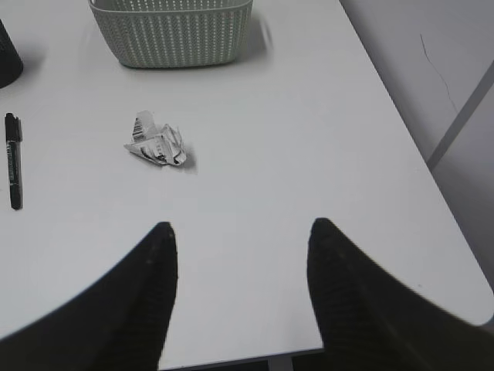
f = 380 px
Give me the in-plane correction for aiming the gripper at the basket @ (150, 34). 111 mm to the left and 32 mm up
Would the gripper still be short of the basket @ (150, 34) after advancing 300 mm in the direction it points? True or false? true
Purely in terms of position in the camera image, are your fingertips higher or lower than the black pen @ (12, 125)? lower
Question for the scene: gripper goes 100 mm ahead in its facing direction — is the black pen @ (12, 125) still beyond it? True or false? true
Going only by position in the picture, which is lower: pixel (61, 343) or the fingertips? pixel (61, 343)
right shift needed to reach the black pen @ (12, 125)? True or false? false
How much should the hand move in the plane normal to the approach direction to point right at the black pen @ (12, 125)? 265 mm to the left and 63 mm down
